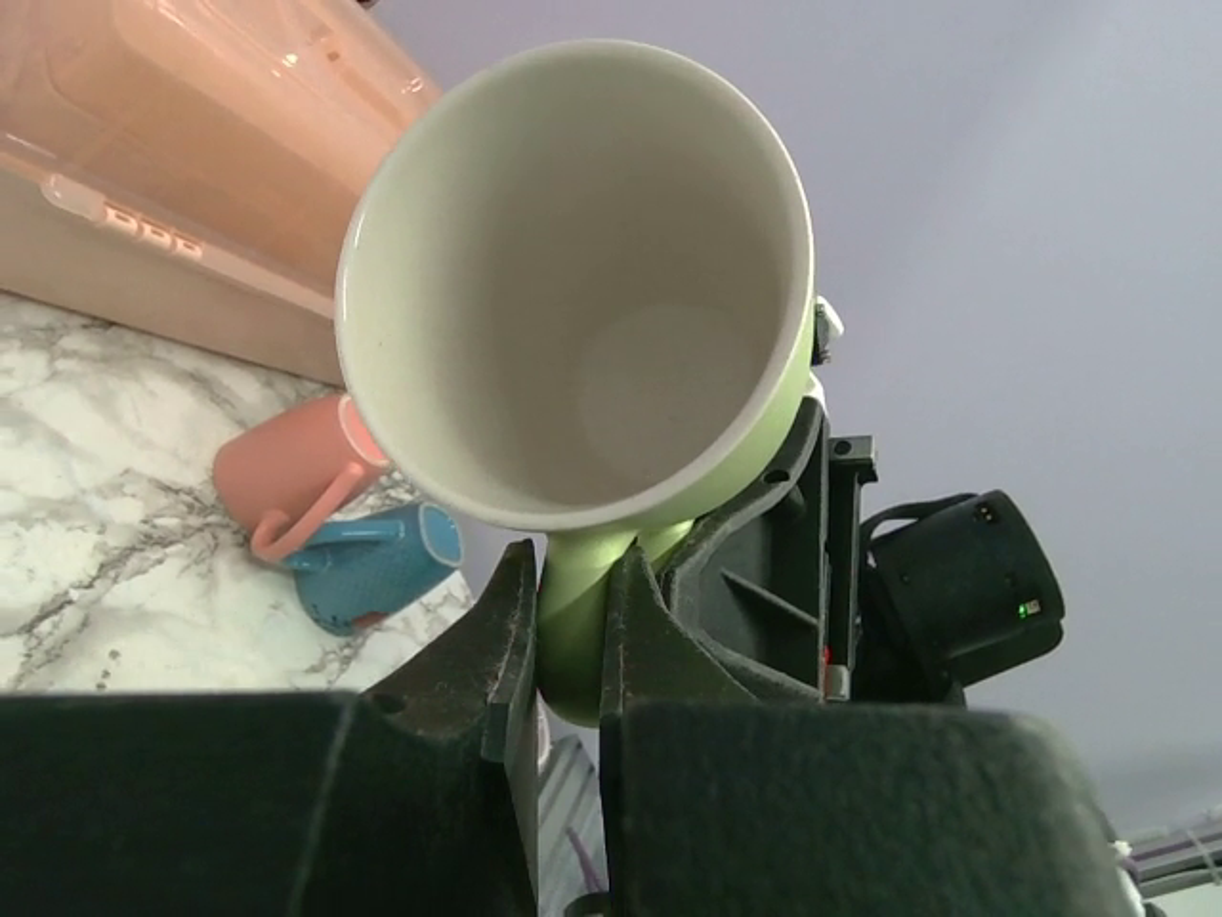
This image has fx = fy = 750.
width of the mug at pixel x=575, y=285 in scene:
86 mm.
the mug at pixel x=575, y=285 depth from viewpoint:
172 mm.
